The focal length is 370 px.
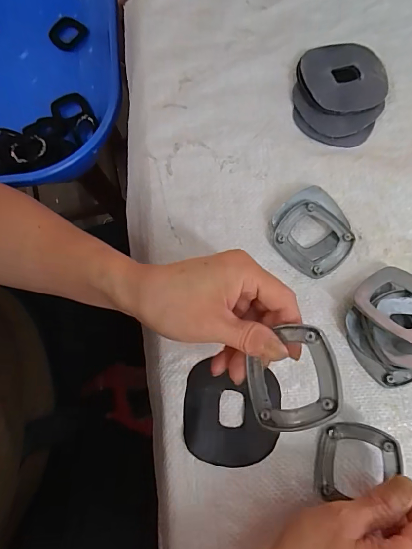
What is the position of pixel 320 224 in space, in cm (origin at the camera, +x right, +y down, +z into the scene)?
(10.2, -4.5, 32.9)

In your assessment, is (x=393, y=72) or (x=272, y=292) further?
(x=393, y=72)

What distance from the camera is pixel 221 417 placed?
0.291 m

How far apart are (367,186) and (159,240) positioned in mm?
195

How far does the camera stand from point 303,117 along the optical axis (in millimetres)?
351

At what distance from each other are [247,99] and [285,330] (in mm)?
241

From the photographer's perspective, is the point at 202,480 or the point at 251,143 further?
the point at 251,143

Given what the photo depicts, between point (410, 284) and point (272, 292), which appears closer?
point (272, 292)

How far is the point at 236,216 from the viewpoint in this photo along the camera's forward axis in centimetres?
33.2

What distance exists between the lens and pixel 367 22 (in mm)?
384

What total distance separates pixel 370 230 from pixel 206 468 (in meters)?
0.245

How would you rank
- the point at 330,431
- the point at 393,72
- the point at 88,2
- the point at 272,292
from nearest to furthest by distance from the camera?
the point at 272,292, the point at 330,431, the point at 393,72, the point at 88,2

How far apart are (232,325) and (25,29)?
2.512ft

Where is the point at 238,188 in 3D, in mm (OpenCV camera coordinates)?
(30, -78, 337)

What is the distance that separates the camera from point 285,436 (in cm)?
28.8

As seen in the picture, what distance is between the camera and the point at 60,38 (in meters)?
0.680

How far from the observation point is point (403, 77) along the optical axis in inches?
14.44

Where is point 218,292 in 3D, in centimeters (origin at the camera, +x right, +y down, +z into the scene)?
(0.8, 1.1, 23.0)

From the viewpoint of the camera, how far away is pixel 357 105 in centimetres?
35.2

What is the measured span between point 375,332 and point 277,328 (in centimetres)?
9.6

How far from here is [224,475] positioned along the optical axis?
281 millimetres

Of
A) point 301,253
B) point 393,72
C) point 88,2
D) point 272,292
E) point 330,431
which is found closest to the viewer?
point 272,292

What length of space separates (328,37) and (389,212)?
0.633 feet
